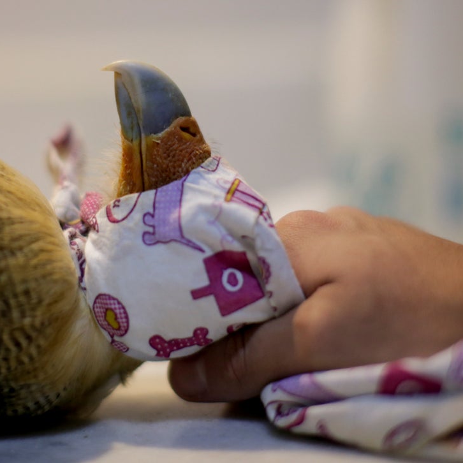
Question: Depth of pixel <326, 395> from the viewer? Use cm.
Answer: 37.3 centimeters

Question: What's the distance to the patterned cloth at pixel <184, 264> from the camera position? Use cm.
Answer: 38.4 centimeters

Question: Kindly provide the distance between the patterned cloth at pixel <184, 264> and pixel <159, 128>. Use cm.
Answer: 6.3 centimeters

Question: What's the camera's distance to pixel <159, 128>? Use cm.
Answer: 40.2 centimeters

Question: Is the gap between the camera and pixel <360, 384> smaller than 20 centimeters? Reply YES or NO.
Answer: NO

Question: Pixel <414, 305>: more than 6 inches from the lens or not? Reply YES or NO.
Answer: YES

